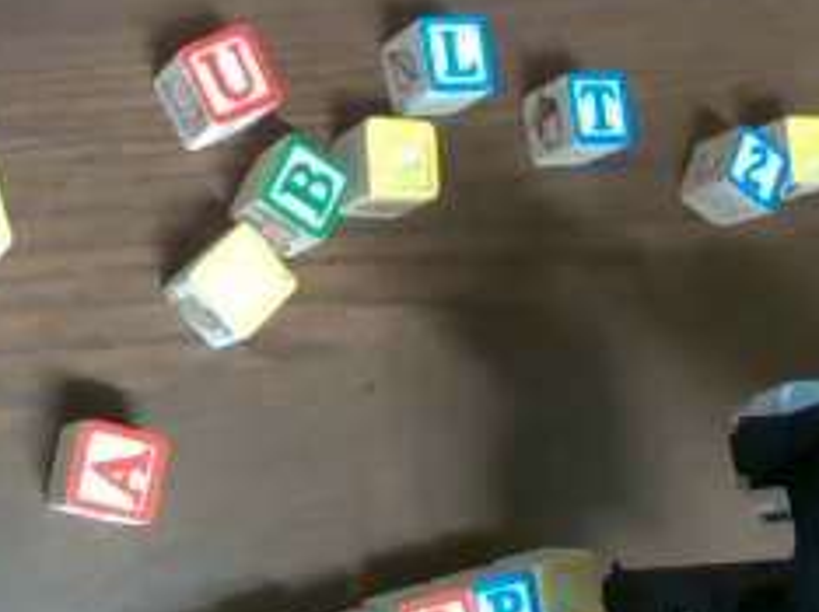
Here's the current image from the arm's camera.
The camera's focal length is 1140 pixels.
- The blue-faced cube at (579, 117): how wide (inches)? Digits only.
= 1.8
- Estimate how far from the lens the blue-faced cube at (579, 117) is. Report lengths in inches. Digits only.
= 18.1
